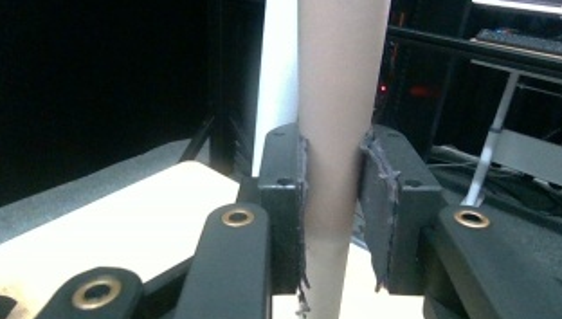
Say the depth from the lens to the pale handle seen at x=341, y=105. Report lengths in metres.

~0.08 m

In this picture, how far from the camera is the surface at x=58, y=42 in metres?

~1.18 m

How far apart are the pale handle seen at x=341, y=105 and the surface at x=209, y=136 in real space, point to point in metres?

~1.59 m

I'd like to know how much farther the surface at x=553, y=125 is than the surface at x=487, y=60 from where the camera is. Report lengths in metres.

~0.60 m

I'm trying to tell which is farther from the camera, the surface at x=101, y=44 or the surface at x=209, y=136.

the surface at x=209, y=136

